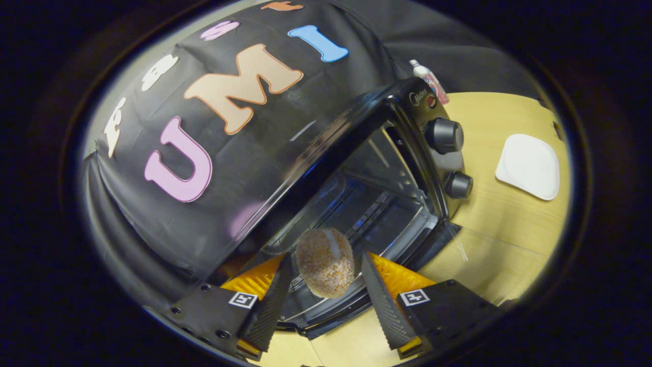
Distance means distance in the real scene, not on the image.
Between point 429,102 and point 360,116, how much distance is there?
0.240 feet

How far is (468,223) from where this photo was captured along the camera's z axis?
0.520ft

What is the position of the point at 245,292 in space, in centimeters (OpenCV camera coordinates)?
(-5.0, 7.0, 7.1)

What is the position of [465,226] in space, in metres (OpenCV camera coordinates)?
(0.179, 0.055, 0.159)

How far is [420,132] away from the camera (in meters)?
0.106

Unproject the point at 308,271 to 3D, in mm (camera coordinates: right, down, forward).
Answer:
(-18, 78, 124)

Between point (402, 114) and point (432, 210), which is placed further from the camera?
point (432, 210)

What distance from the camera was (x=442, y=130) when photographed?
4.06 inches

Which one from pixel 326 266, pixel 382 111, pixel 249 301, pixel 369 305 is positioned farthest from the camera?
pixel 369 305

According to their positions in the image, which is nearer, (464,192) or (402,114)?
(402,114)

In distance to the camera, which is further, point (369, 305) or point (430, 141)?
point (369, 305)

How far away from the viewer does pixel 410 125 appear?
102mm

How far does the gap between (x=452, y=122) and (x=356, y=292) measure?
8.72 inches

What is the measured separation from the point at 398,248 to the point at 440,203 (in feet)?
0.257

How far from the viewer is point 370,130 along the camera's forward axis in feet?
0.313

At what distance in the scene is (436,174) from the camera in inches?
5.14

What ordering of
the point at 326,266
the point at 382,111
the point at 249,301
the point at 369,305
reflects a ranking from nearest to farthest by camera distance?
1. the point at 249,301
2. the point at 382,111
3. the point at 326,266
4. the point at 369,305

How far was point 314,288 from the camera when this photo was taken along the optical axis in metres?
0.118

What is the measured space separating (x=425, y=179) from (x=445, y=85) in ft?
2.897

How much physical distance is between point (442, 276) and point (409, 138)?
177mm

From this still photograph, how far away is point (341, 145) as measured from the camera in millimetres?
90

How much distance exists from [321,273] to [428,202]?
13.9 centimetres

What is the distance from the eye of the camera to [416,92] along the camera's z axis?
95mm
